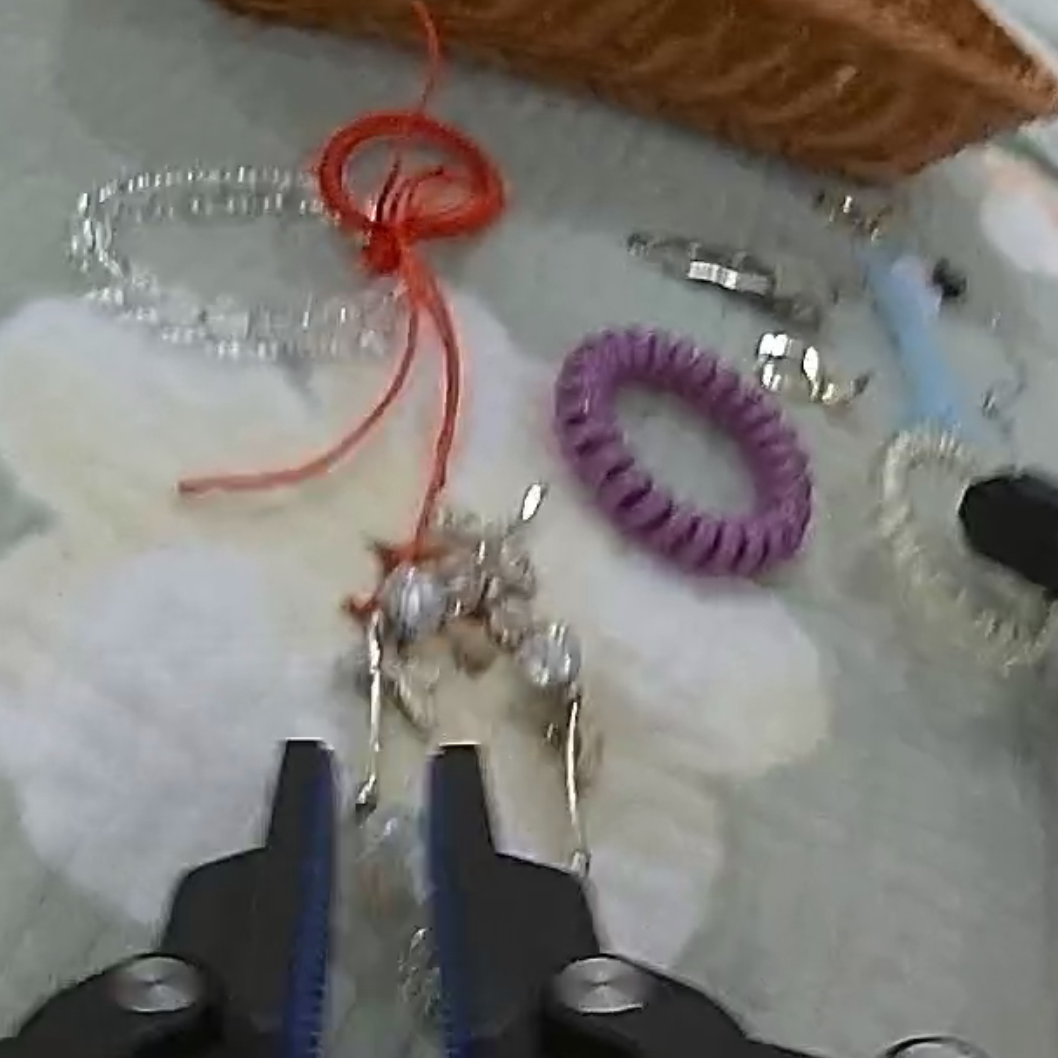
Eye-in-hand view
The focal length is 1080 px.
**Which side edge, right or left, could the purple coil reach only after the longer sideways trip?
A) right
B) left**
B)

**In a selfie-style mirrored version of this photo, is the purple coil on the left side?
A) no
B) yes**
B)

